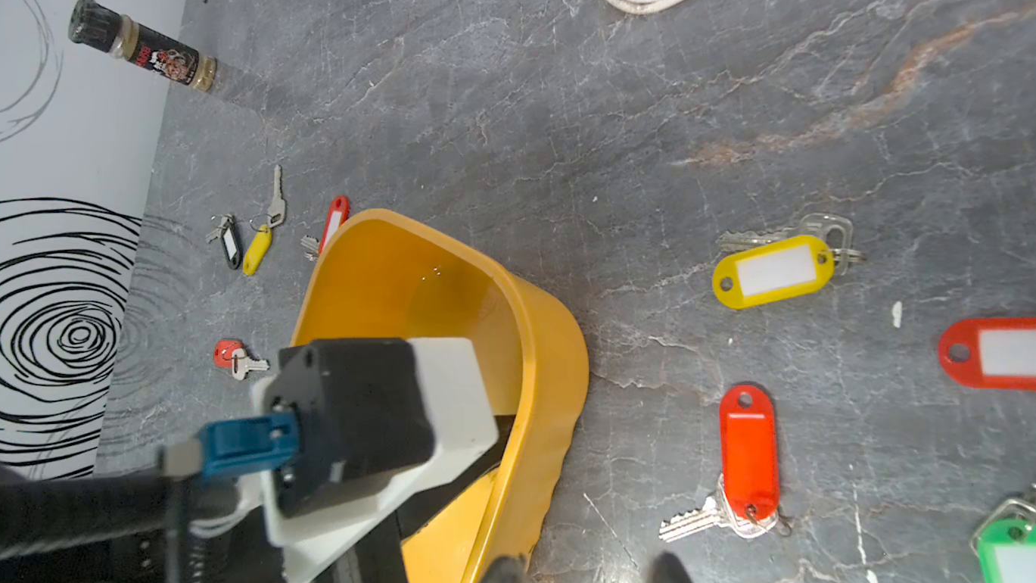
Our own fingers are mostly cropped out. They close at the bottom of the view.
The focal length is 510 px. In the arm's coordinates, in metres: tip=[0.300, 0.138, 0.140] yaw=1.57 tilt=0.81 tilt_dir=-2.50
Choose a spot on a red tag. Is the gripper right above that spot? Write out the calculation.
Red tag: at (1004, 353)
Spot straight below the gripper: (760, 461)
Gap right in the picture: about 0.080 m
Gap up in the picture: about 0.039 m
Picture right, in the arm's axes = (cos(yaw), sin(yaw)) = (cos(1.57), sin(1.57)) = (0.001, 1.000)
Picture up, in the arm's axes = (-sin(yaw), cos(yaw)) = (-1.000, 0.001)
Move = gap right * picture right + gap up * picture up = 0.080 * (0.001, 1.000) + 0.039 * (-1.000, 0.001) = (-0.039, 0.080) m
New position = tip + move = (0.300, 0.138) + (-0.039, 0.080) = (0.261, 0.218) m
Distance to move = sqrt((-0.039)^2 + 0.080^2) = 0.089 m
Lined up (within 0.02 m)? 0.089 >= 0.02, so no
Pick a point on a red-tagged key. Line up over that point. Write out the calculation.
Red-tagged key: at (747, 410)
Spot straight below the gripper: (760, 461)
Gap right in the picture: about -0.006 m
Gap up in the picture: about 0.018 m
Picture right, in the arm's axes = (cos(yaw), sin(yaw)) = (cos(1.57), sin(1.57)) = (0.001, 1.000)
Picture up, in the arm's axes = (-sin(yaw), cos(yaw)) = (-1.000, 0.001)
Move = gap right * picture right + gap up * picture up = -0.006 * (0.001, 1.000) + 0.018 * (-1.000, 0.001) = (-0.018, -0.006) m
New position = tip + move = (0.300, 0.138) + (-0.018, -0.006) = (0.282, 0.132) m
Distance to move = sqrt((-0.018)^2 + (-0.006)^2) = 0.019 m
Lined up before the move (within 0.02 m)? 0.019 < 0.02, so yes
